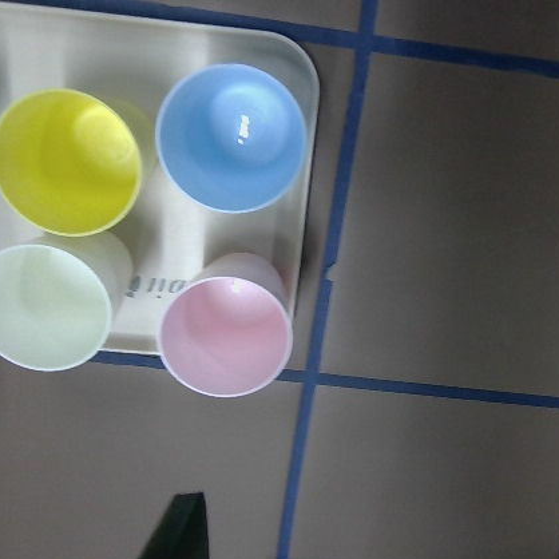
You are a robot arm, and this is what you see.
Centering the tool tip on the cup seen at [226, 334] calls for a sideways translation of 93 mm to the left.
